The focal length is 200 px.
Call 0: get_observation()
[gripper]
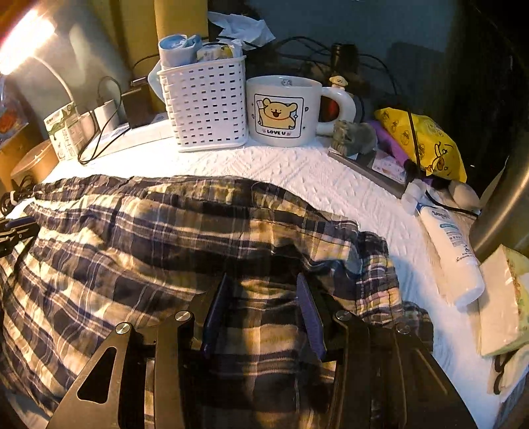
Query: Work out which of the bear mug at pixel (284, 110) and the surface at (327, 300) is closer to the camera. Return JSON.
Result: {"answer": "surface at (327, 300)"}
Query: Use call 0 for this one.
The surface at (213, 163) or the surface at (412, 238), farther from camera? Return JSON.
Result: {"answer": "surface at (213, 163)"}
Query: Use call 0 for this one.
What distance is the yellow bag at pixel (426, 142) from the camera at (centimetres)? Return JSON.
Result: {"answer_cm": 16.8}
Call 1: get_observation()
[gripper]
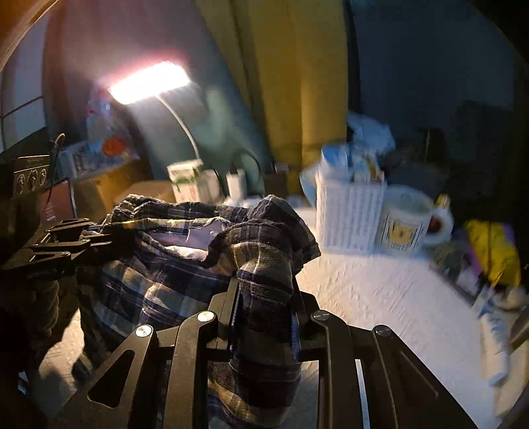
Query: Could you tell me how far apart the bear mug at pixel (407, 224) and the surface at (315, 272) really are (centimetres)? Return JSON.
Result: {"answer_cm": 15.9}
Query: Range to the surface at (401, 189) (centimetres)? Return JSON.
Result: {"answer_cm": 29.3}
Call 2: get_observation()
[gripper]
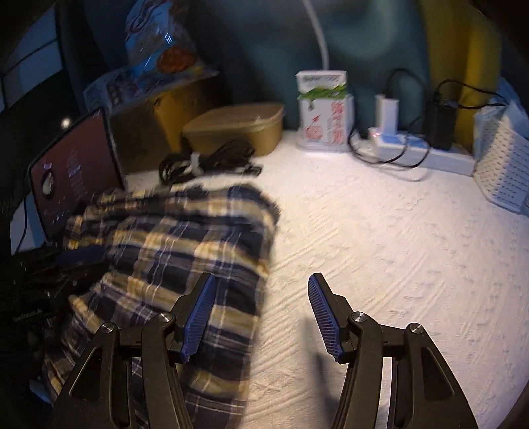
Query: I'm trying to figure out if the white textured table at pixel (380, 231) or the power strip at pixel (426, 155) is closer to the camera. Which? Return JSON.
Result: {"answer": "white textured table"}
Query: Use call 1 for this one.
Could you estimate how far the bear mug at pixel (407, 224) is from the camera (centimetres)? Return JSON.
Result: {"answer_cm": 25.0}
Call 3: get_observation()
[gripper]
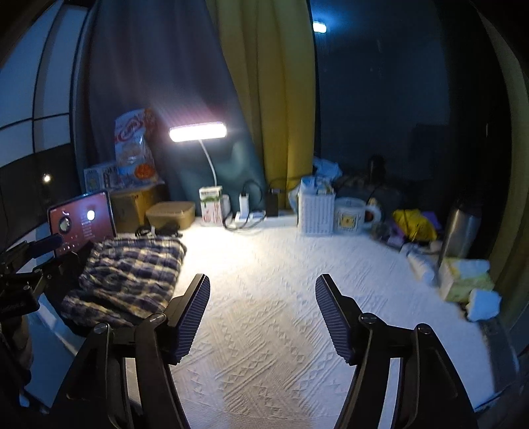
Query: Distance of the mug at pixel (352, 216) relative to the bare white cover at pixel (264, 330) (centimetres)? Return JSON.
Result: {"answer_cm": 39.3}
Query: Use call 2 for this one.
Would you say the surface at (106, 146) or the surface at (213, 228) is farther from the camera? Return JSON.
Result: {"answer": "surface at (106, 146)"}
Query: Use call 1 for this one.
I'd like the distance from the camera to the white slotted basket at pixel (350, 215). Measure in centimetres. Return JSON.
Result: {"answer_cm": 27.5}
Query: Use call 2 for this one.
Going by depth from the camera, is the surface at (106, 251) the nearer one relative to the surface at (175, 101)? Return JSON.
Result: {"answer": true}
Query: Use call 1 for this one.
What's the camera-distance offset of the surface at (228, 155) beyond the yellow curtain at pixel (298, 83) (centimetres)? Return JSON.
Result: {"answer_cm": 12.7}
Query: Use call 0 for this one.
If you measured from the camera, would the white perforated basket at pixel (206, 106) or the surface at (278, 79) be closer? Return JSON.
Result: {"answer": "white perforated basket at pixel (206, 106)"}
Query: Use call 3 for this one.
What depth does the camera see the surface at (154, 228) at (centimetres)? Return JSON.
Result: {"answer_cm": 57.7}
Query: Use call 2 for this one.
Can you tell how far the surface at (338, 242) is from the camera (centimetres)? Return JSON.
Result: {"answer_cm": 16.8}
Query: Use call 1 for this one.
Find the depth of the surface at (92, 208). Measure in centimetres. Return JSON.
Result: {"answer_cm": 41.4}
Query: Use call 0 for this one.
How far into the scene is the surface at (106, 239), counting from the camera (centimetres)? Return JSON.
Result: {"answer_cm": 12.1}
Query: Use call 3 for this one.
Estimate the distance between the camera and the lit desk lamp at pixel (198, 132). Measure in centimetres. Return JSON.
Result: {"answer_cm": 47.4}
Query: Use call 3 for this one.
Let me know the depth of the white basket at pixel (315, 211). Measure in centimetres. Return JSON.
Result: {"answer_cm": 53.5}
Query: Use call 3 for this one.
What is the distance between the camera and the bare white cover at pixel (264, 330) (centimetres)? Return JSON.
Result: {"answer_cm": 28.6}
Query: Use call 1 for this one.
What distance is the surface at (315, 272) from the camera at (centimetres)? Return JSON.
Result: {"answer_cm": 28.0}
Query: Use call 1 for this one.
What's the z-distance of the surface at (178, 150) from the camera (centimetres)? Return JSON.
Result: {"answer_cm": 41.3}
